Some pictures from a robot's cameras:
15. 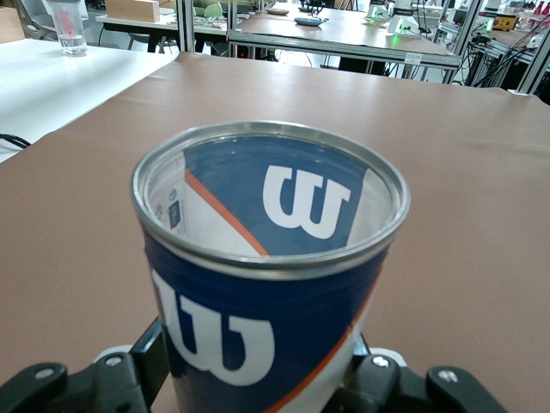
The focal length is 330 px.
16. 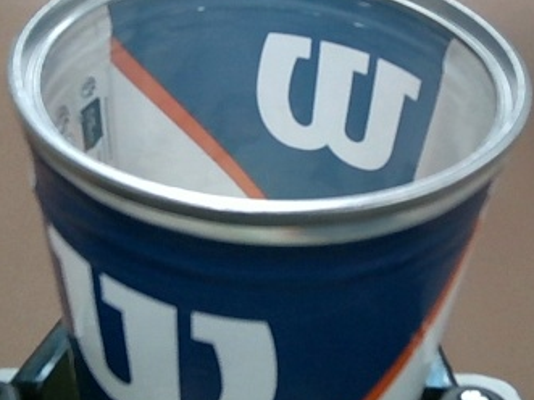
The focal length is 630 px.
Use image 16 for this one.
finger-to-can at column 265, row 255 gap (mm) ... 96
